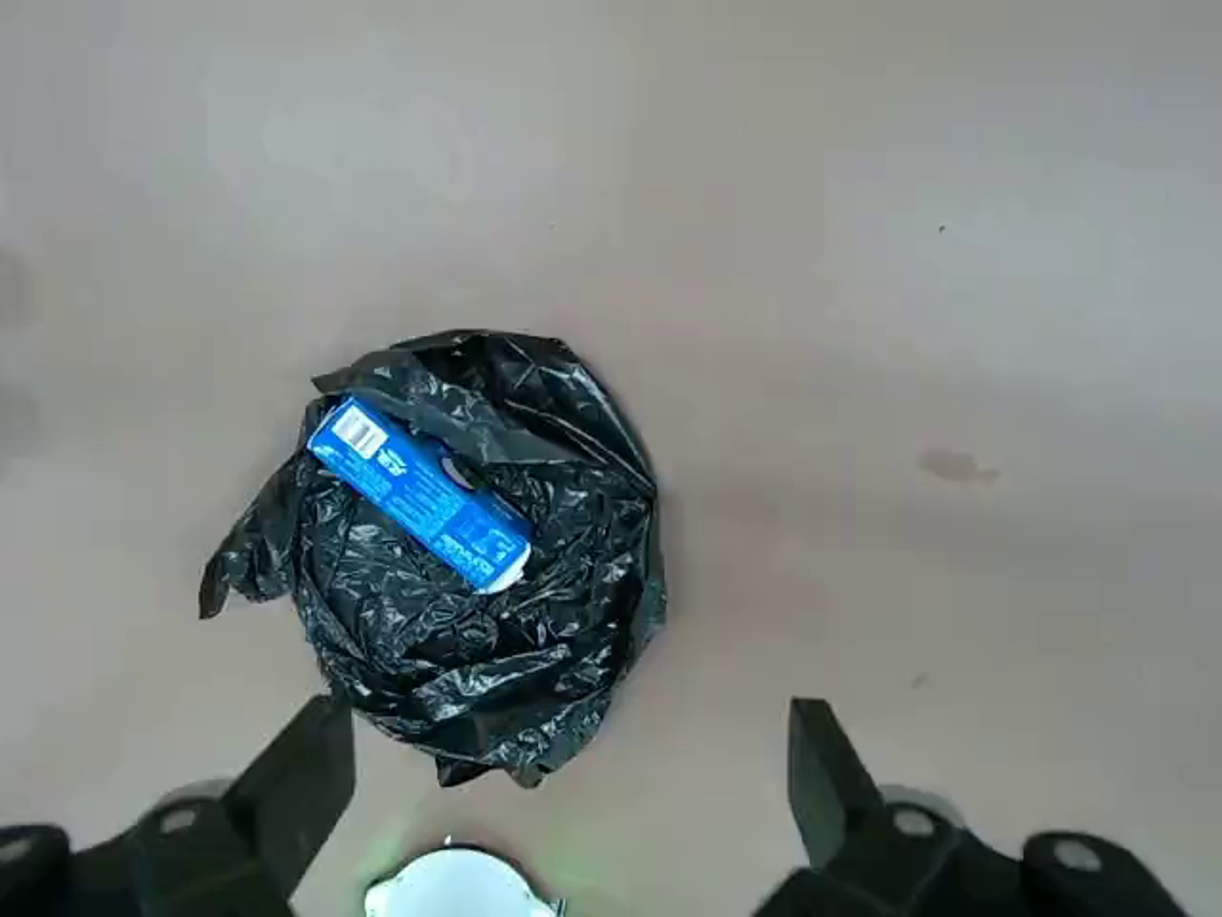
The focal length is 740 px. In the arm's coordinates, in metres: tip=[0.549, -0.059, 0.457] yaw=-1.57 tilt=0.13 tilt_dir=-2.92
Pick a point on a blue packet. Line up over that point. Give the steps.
Blue packet: at (401, 472)
Spot straight below the gripper: (597, 394)
Error right in the image ≈ -0.146 m
Error up in the image ≈ -0.053 m
Image right, in the arm's axes = (cos(yaw), sin(yaw)) = (cos(-1.57), sin(-1.57)) = (0.001, -1.000)
Image up, in the arm's axes = (-sin(yaw), cos(yaw)) = (1.000, 0.001)
Move = error right * image right + error up * image up = -0.146 * (0.001, -1.000) + (-0.053) * (1.000, 0.001) = (-0.053, 0.146) m
Target = tip + move = (0.549, -0.059) + (-0.053, 0.146) = (0.496, 0.087) m
Distance to move = sqrt((-0.053)^2 + 0.146^2) = 0.155 m
Lined up already (within 0.02 m)? 0.155 >= 0.02, so no
